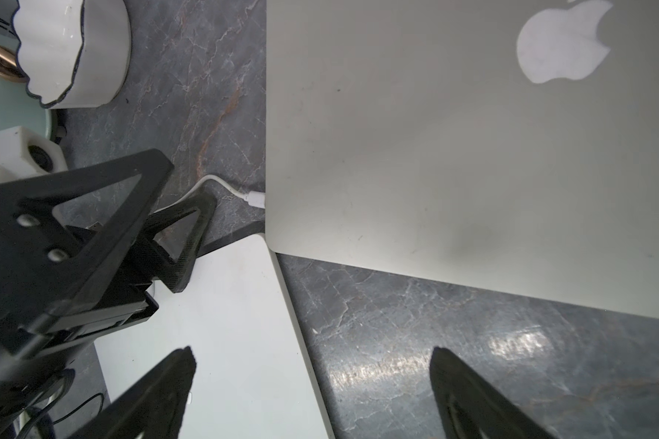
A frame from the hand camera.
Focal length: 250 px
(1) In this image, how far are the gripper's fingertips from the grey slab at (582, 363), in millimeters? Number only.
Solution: 137
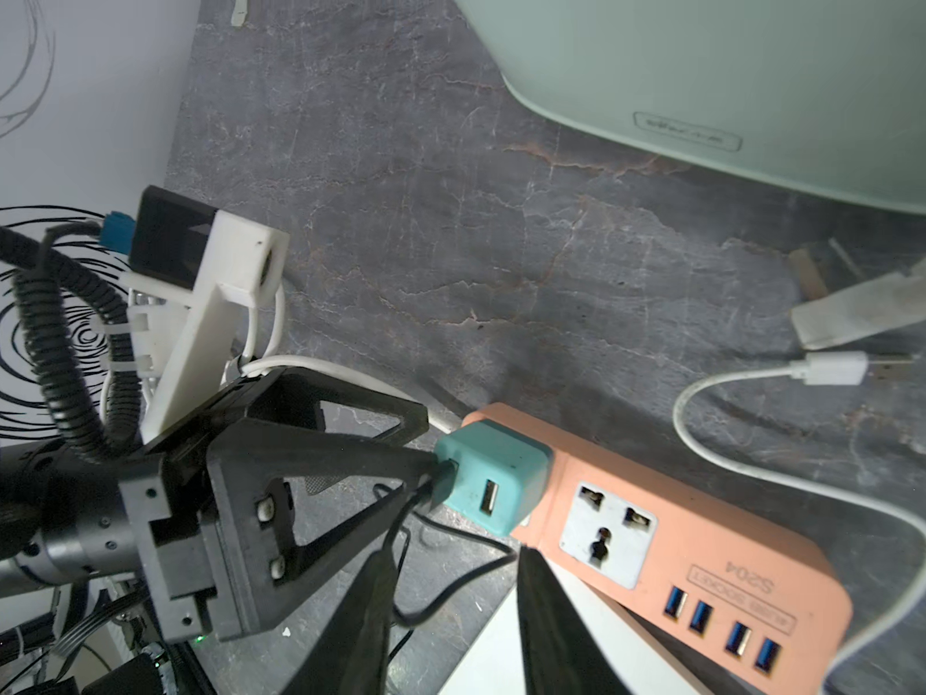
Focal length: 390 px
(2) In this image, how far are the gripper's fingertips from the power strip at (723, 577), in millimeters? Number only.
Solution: 120
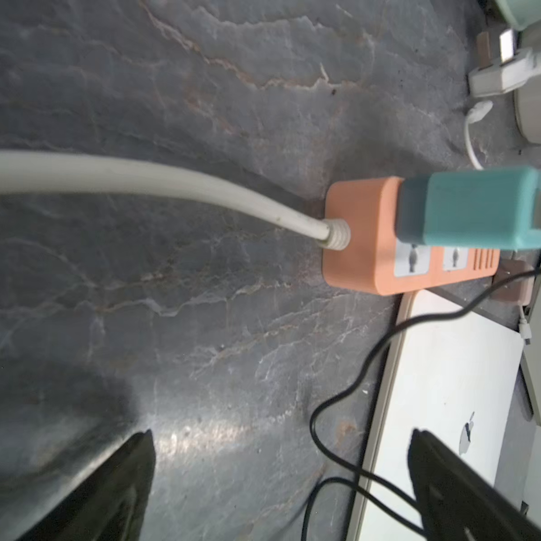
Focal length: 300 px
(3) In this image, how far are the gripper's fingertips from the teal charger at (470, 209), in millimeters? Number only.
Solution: 101
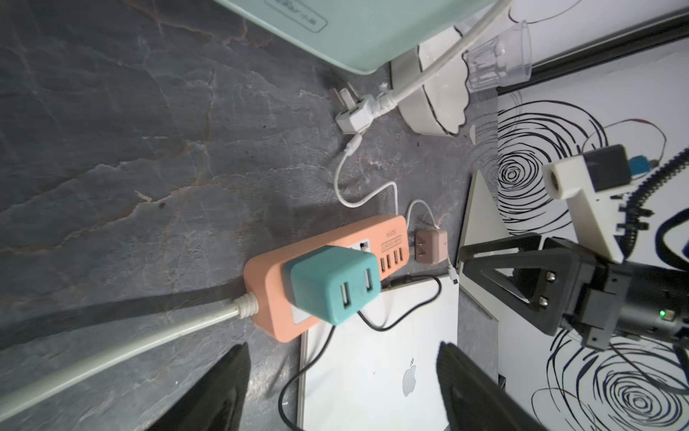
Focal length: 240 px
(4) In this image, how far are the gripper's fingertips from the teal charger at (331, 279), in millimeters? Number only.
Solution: 33
